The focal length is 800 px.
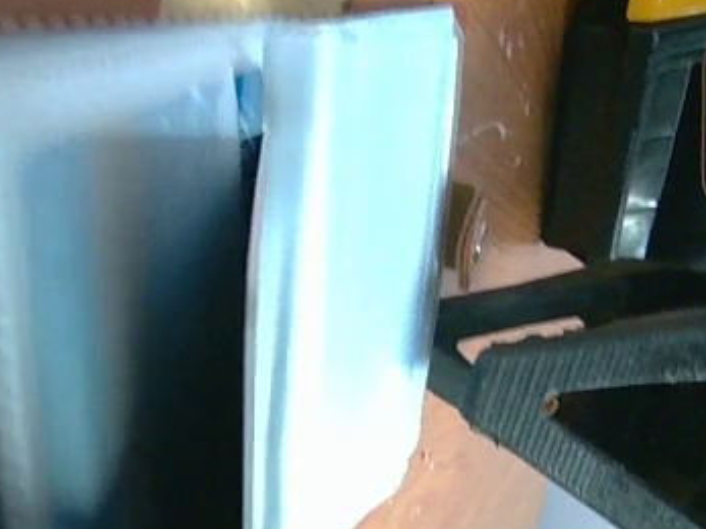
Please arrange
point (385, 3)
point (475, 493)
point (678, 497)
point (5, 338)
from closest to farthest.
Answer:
point (5, 338)
point (385, 3)
point (678, 497)
point (475, 493)

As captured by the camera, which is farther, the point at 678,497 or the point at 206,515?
the point at 678,497

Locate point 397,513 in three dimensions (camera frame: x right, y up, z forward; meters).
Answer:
(0.014, -0.076, 0.242)

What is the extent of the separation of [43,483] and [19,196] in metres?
0.030

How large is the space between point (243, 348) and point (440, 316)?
9.1 cm

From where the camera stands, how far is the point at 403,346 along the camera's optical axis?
0.175 metres

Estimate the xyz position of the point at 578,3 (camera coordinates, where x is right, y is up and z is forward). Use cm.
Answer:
(8.4, 9.9, 33.0)

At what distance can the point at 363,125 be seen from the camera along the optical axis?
137 mm

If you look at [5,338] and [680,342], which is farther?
[680,342]

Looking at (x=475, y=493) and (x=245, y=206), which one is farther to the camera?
(x=475, y=493)

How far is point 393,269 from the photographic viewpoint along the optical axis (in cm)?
16.1

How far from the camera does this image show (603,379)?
0.537ft

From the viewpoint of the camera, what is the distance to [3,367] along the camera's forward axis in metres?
0.069

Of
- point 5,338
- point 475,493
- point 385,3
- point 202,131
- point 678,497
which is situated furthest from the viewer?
point 475,493

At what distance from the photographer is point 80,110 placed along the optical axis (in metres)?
0.076

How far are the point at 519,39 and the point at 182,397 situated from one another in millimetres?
198

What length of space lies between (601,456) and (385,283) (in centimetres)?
5.7

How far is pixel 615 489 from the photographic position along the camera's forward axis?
0.549 ft

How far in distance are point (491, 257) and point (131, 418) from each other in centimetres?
21.3

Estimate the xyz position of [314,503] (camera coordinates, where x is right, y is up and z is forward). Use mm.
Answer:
(-7, -45, 146)

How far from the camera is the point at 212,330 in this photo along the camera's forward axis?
104 millimetres

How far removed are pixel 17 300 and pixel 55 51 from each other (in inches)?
0.93

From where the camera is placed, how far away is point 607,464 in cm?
16.7
